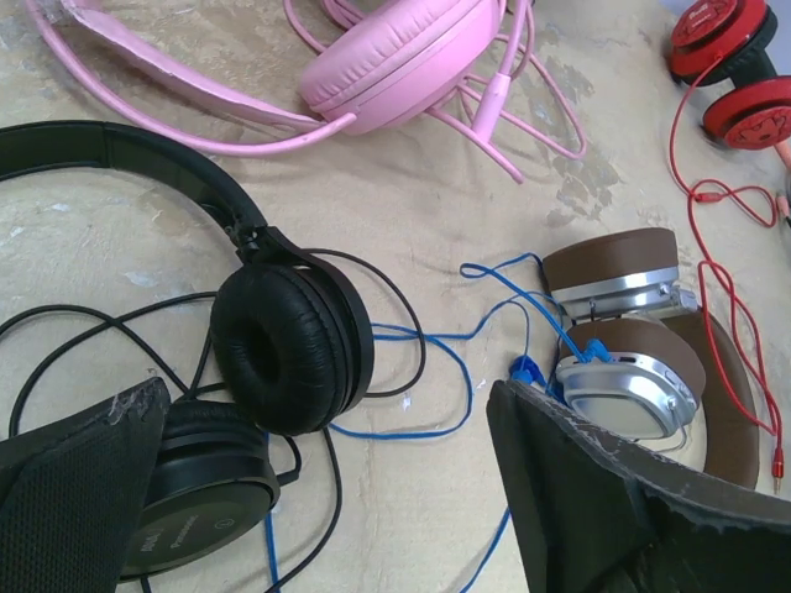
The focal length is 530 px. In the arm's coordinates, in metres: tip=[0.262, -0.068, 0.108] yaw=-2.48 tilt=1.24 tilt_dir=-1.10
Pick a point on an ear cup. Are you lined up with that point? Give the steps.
Ear cup: at (281, 345)
Where the gripper would land if lowered straight down: (261, 419)
Offset right in the image ≈ -0.003 m
Offset up in the image ≈ 0.022 m
Image right, in the arm's axes = (cos(yaw), sin(yaw)) = (cos(-2.48), sin(-2.48)) = (-0.789, -0.614)
Image up, in the arm's axes = (-sin(yaw), cos(yaw)) = (0.614, -0.789)
Move = offset right * image right + offset up * image up = -0.003 * (-0.789, -0.614) + 0.022 * (0.614, -0.789) = (0.016, -0.016) m
Goal = tip + move = (0.262, -0.068) + (0.016, -0.016) = (0.278, -0.084) m
Length of the move = sqrt(0.016^2 + (-0.016)^2) = 0.023 m
Lined up (within 0.02 m)? 0.023 >= 0.02, so no
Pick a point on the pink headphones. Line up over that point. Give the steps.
Pink headphones: at (391, 71)
Where the gripper would land if lowered straight down: (261, 419)
Offset right in the image ≈ 0.031 m
Offset up in the image ≈ 0.143 m
Image right, in the arm's axes = (cos(yaw), sin(yaw)) = (cos(-2.48), sin(-2.48)) = (-0.789, -0.614)
Image up, in the arm's axes = (-sin(yaw), cos(yaw)) = (0.614, -0.789)
Move = offset right * image right + offset up * image up = 0.031 * (-0.789, -0.614) + 0.143 * (0.614, -0.789) = (0.063, -0.132) m
Goal = tip + move = (0.262, -0.068) + (0.063, -0.132) = (0.325, -0.200) m
Length of the move = sqrt(0.063^2 + (-0.132)^2) = 0.146 m
Lined up before moving (within 0.02 m)? 0.146 >= 0.02, so no
